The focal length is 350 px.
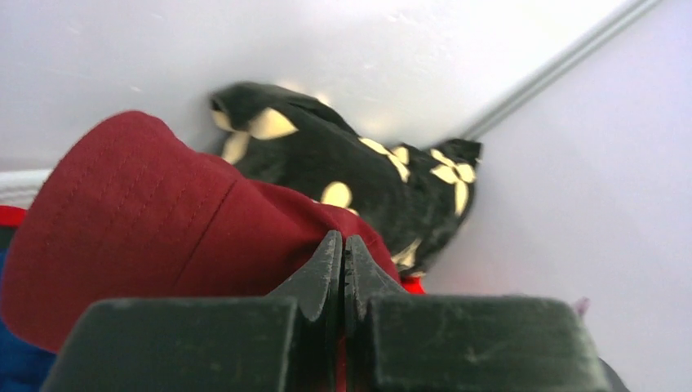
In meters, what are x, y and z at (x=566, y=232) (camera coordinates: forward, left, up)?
(0.744, -0.470, -0.072)

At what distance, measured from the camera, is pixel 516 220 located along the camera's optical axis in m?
0.812

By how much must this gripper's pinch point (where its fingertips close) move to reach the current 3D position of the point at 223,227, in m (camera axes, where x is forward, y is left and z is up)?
(-0.003, 0.049, 0.006)

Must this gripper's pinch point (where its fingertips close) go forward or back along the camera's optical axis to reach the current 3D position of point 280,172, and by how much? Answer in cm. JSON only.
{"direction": "forward", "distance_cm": 34.0}

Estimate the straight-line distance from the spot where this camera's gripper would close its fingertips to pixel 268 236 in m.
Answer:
0.031

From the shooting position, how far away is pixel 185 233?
14.3 centimetres

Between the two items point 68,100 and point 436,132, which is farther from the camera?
point 436,132

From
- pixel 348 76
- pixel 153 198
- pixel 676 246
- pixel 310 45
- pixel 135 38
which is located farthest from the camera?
pixel 676 246

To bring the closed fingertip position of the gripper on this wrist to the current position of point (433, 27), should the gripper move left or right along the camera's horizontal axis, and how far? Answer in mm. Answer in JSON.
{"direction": "right", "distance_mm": 135}

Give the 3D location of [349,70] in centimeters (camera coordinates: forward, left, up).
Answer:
(53.6, -0.6, 19.4)

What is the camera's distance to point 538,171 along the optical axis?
2.566 feet

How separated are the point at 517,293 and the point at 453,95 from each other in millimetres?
473

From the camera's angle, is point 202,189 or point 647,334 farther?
point 647,334

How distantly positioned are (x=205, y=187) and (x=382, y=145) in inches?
22.94

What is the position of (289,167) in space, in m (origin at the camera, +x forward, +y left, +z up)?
(0.489, 0.078, 0.042)

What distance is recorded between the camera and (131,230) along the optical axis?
0.140m

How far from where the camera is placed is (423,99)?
0.683 m

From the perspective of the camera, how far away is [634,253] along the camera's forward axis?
668 millimetres

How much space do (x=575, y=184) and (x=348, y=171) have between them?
0.520 metres

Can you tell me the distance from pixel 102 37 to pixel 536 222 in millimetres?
828

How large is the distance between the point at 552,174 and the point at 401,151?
1.114 ft

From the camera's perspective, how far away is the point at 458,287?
0.902m

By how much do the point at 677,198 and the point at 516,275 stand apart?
0.327m

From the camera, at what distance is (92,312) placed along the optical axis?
0.034 metres

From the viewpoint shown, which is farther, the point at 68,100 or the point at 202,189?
the point at 68,100

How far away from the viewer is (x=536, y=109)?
30.99 inches

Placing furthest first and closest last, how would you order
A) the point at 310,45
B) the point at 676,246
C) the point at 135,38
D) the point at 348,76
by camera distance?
1. the point at 676,246
2. the point at 348,76
3. the point at 310,45
4. the point at 135,38
